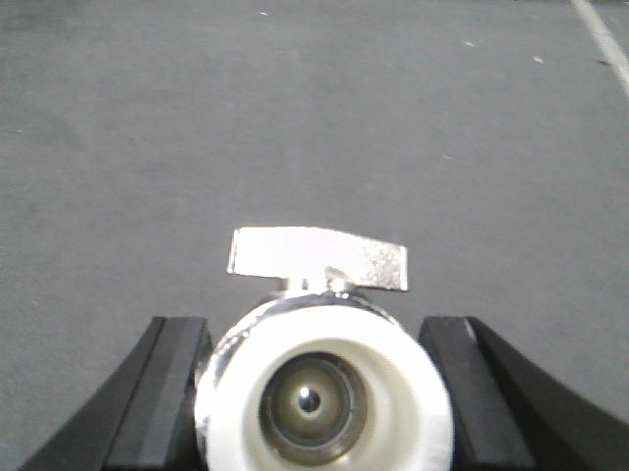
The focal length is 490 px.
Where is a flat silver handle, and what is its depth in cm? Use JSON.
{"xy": [317, 257], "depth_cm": 13.5}
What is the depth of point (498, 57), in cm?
69.9
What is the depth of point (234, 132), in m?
0.581
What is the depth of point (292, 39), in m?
0.721
